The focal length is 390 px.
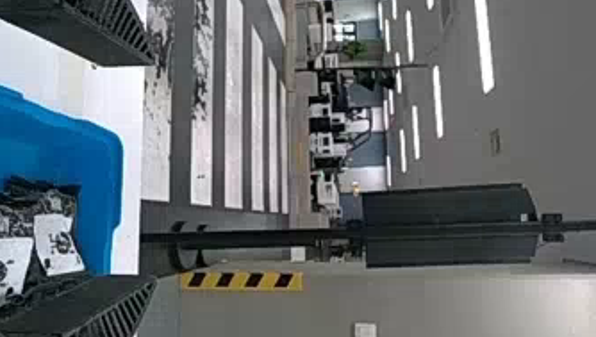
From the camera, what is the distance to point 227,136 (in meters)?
3.584

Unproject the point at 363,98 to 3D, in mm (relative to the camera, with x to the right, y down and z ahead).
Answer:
(1680, -1801, 10027)

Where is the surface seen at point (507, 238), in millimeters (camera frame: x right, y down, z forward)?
(876, 291, 1617)

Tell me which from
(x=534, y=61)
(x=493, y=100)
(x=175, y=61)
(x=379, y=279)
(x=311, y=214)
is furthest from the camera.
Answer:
(x=311, y=214)

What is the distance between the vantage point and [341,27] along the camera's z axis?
9.224 metres

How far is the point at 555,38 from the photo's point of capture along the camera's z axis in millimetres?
2952

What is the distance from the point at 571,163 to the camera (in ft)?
9.178

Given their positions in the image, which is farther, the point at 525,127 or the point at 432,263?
the point at 525,127

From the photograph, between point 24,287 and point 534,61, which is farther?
point 534,61

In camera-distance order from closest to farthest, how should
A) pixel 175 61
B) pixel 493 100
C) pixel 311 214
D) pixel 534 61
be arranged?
pixel 175 61, pixel 534 61, pixel 493 100, pixel 311 214

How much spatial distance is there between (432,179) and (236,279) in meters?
5.795

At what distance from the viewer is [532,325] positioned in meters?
2.144

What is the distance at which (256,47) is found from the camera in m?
4.846

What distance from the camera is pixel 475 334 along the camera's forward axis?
2.187 metres

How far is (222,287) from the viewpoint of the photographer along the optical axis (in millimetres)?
2446

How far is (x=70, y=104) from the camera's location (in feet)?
1.718

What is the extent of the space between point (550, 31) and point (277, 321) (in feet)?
9.829

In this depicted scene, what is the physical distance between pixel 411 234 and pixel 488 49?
11.675 ft

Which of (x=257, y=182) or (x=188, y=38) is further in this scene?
(x=257, y=182)

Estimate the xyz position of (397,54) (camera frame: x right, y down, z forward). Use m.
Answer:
(2.193, -2.535, 8.584)

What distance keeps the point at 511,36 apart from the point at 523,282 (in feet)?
8.620

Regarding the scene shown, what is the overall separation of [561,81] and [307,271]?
237.1 centimetres

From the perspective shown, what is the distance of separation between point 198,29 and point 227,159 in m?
1.158
